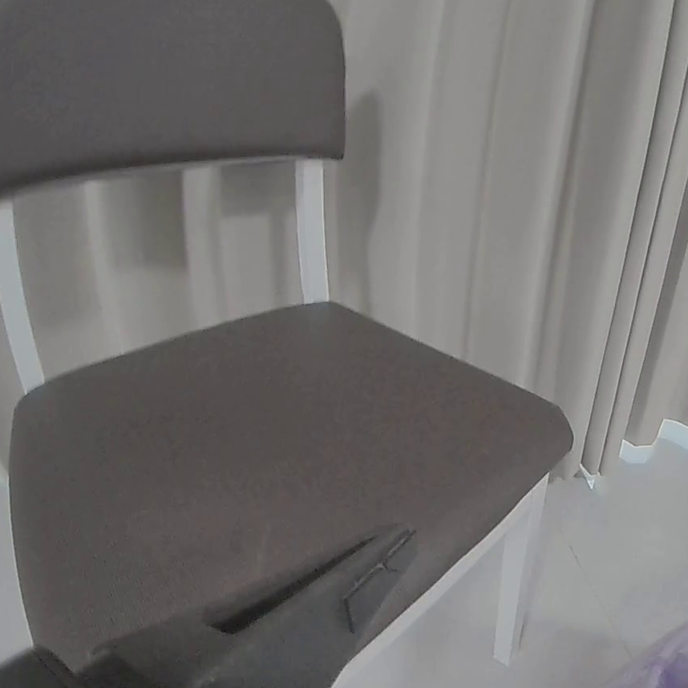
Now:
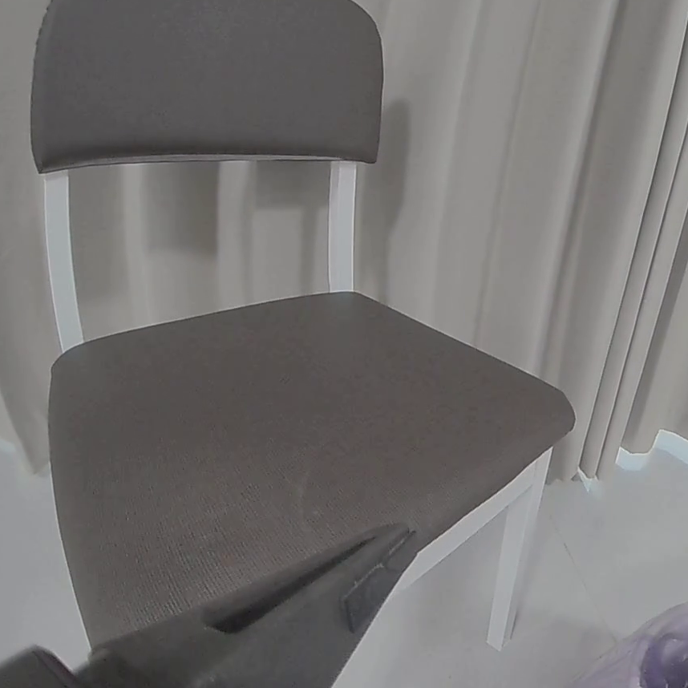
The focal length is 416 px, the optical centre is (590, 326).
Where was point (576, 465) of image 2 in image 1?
[577, 462]
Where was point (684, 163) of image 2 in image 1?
[679, 143]
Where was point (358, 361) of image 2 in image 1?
[330, 383]
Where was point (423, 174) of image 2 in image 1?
[399, 168]
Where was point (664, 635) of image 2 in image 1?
[677, 657]
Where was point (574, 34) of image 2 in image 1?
[555, 9]
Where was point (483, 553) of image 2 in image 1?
[486, 562]
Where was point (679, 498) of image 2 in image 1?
[686, 491]
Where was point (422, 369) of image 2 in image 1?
[400, 388]
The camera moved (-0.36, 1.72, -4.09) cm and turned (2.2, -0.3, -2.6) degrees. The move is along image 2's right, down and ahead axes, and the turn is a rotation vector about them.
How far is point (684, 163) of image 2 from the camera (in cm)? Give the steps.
Same point in image 1: (679, 143)
Lens distortion: too large to triangulate
Depth ≈ 69.2 cm
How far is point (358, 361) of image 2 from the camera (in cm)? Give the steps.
Same point in image 1: (330, 383)
Lens distortion: too large to triangulate
Depth ≈ 33.9 cm
